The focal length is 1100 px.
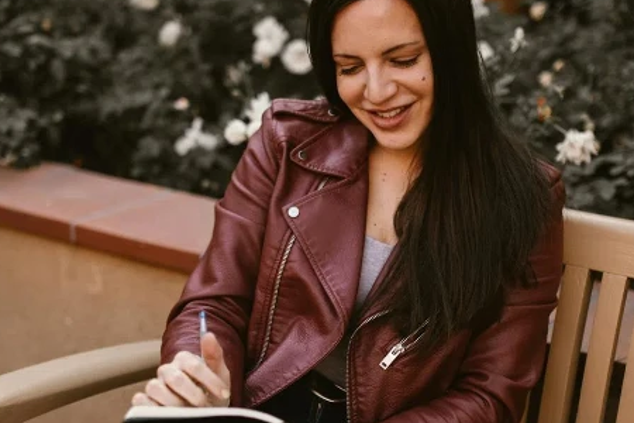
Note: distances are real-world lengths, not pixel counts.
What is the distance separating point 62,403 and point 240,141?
1235 mm

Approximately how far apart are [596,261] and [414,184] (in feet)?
1.17

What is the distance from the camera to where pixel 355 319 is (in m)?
1.97

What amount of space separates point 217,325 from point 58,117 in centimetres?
154

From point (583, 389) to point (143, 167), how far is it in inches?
68.8

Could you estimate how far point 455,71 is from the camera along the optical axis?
6.24ft

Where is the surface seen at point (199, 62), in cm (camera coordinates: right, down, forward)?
(-37, -46, 344)

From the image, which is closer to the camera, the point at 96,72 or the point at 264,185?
the point at 264,185

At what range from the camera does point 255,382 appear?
1.99 metres

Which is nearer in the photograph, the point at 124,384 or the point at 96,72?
the point at 124,384

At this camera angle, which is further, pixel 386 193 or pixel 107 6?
pixel 107 6

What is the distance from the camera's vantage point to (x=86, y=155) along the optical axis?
12.0ft

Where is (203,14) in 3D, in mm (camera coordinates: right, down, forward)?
(-364, -630, 3546)

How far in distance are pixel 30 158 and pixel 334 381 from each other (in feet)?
5.24

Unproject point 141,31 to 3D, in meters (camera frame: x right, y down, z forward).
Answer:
(-0.60, -0.61, 3.75)

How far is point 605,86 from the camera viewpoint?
2.96 metres

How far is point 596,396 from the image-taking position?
6.59ft

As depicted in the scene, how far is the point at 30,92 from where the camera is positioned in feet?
11.3

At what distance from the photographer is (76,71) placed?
11.4 feet

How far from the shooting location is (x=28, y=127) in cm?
336

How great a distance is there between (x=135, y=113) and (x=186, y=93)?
0.17 m
